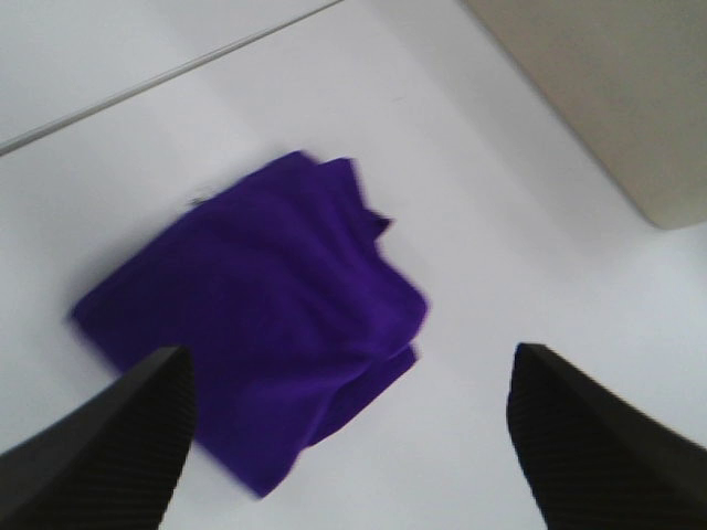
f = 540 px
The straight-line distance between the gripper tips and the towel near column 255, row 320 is 19cm.
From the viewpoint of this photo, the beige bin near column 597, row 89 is 44cm away.
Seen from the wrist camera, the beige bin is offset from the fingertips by 20cm right.
